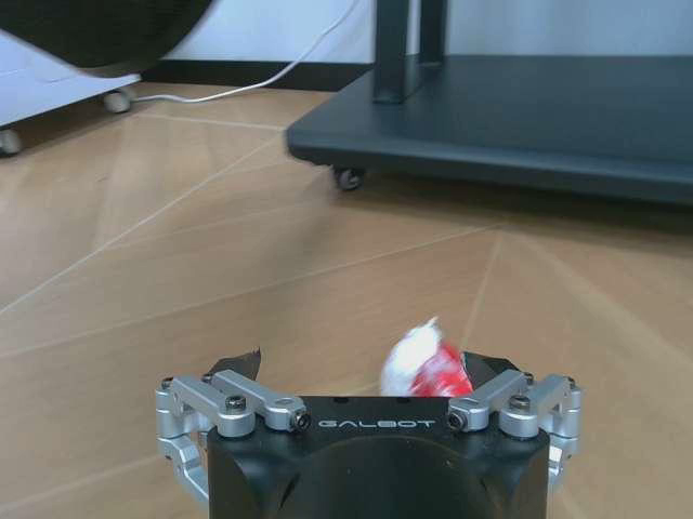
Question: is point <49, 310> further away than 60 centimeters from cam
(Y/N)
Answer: N

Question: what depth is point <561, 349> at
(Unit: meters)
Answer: 0.301 meters

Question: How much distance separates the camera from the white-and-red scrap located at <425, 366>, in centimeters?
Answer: 24.3 centimeters

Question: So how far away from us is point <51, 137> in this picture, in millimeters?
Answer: 793 millimeters

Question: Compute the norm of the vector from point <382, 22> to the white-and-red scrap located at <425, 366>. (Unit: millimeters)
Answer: 410 millimeters

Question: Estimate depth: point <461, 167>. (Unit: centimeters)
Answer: 39.6 centimeters

